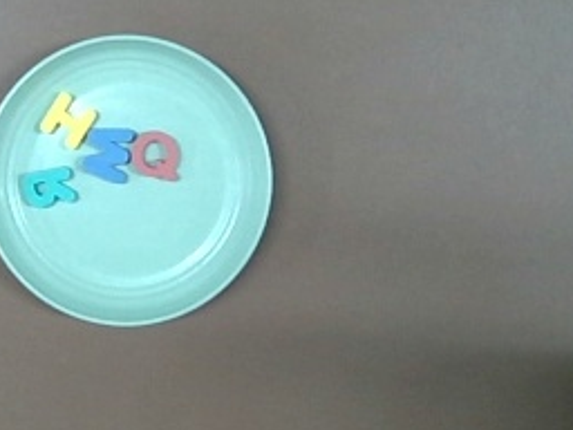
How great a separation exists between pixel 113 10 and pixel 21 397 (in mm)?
288

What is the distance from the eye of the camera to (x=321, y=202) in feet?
2.085

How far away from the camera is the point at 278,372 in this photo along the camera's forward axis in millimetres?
646

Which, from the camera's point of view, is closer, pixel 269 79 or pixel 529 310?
pixel 269 79

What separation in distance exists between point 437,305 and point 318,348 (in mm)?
91

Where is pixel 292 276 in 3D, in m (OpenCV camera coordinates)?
(0.002, 0.044, 0.639)

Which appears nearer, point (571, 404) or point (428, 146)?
point (428, 146)

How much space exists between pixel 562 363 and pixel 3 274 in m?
0.416

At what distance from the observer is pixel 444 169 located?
0.648 meters

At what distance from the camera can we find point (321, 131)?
2.063ft

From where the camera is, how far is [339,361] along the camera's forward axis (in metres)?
0.653

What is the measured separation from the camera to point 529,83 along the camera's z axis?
0.651 meters

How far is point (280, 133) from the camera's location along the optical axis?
0.624 meters

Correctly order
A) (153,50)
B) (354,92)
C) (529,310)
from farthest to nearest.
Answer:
(529,310) > (354,92) > (153,50)

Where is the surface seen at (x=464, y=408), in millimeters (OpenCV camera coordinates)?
(128, 143, 674)

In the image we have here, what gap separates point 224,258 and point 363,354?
130mm

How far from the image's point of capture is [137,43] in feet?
1.903

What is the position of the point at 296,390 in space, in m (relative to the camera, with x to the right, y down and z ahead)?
(0.005, 0.129, 0.650)

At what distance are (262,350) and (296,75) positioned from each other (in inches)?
7.86

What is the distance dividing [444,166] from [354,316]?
125 mm

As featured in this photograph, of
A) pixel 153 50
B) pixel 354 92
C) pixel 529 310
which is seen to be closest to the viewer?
pixel 153 50

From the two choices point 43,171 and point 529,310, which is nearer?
point 43,171

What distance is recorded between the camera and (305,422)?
25.76 inches
